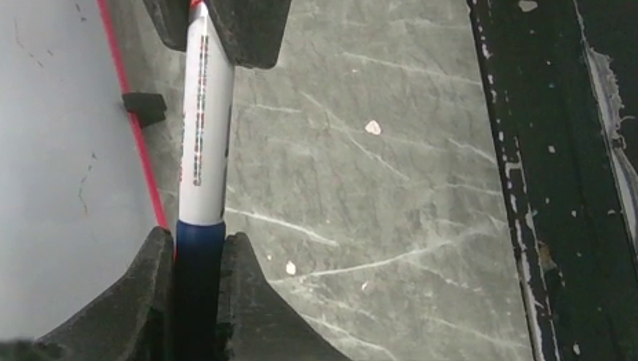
Seen from the camera, the point at 219,40 lies at a depth of one hundred sixteen millimetres.
Of the point at 97,150 and the point at 164,95, the shallower in depth is the point at 97,150.
The distance between the lens and the point at 292,225 is three hundred eighty-six millimetres.
Measured in 3D, the distance from the point at 400,166 to the point at 600,222 is one hundred eighteen millimetres.
